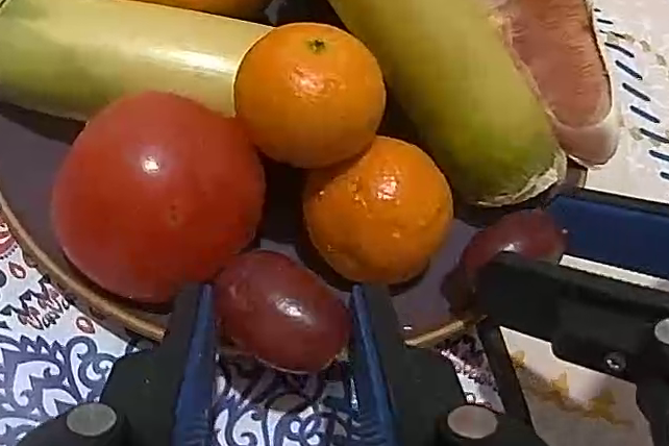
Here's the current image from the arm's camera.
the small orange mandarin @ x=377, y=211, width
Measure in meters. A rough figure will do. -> 0.04 m
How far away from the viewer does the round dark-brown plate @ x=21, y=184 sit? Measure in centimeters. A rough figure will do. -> 16 cm
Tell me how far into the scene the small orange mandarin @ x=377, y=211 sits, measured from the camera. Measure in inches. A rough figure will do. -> 6 in
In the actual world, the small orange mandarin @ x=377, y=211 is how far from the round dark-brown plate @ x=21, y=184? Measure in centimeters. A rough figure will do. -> 9 cm
